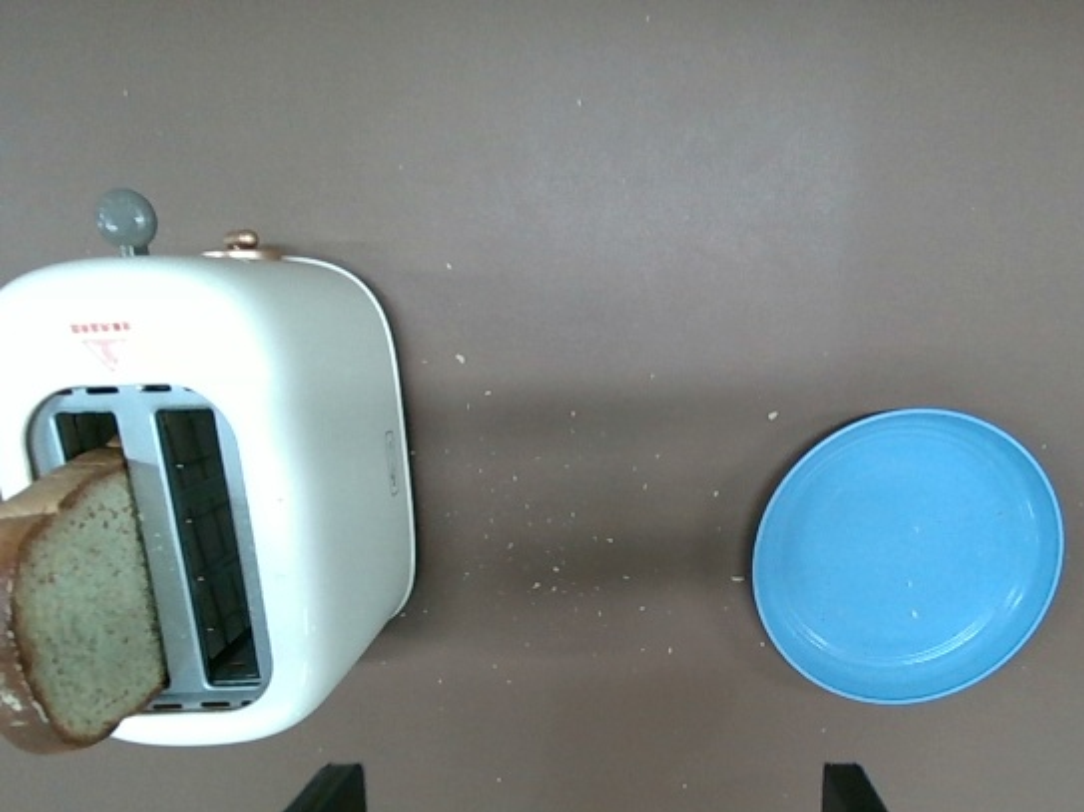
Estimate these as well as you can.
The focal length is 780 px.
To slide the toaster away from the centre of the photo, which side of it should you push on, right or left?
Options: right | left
right
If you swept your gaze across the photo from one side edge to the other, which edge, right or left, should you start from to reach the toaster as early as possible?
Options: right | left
left
